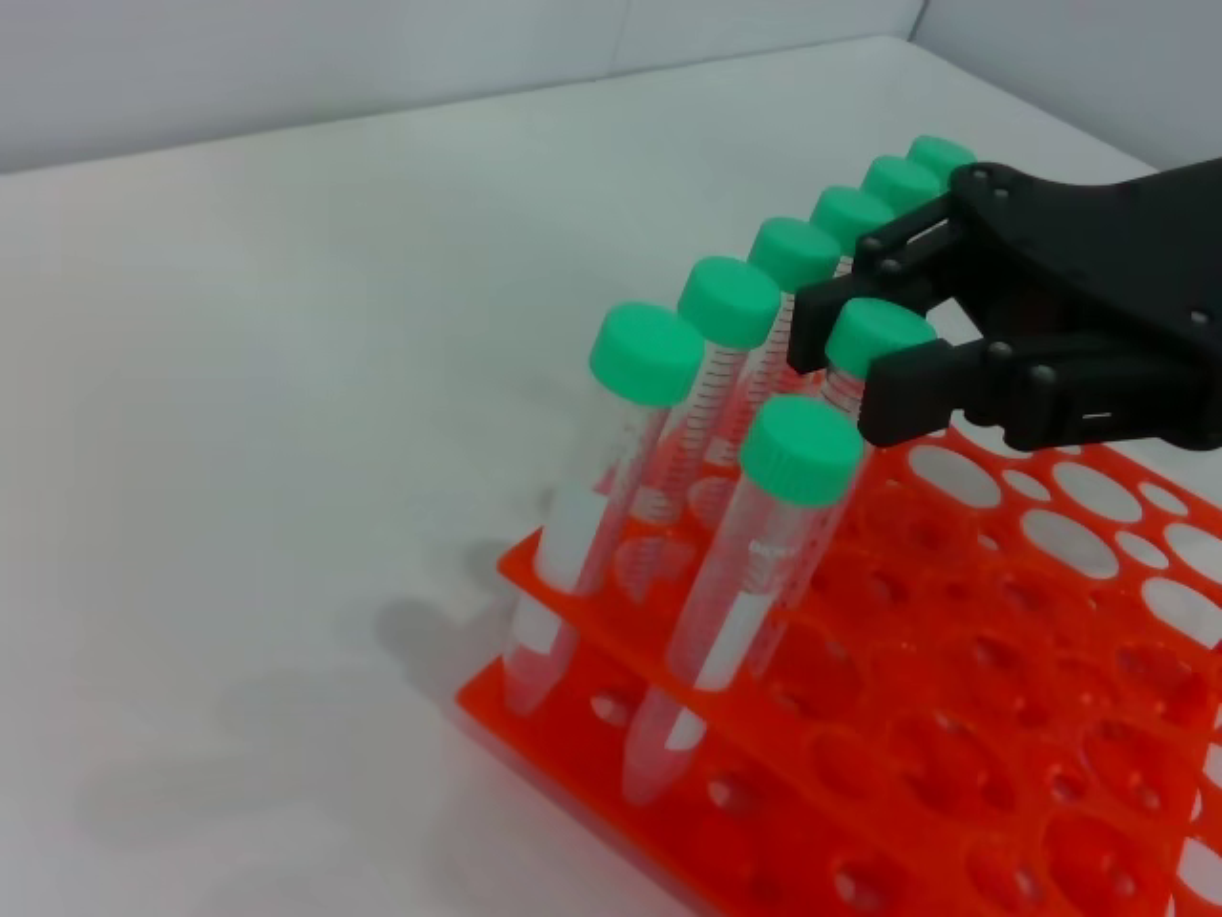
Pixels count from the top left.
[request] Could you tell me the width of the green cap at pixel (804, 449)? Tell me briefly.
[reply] 2.0 centimeters wide.
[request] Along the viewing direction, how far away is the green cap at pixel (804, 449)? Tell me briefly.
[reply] About 20.2 centimeters.
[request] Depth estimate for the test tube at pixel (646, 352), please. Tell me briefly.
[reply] 21.1 centimeters from the camera.
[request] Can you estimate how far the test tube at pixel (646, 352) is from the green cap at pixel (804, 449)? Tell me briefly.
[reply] Estimated: 3.4 centimeters.
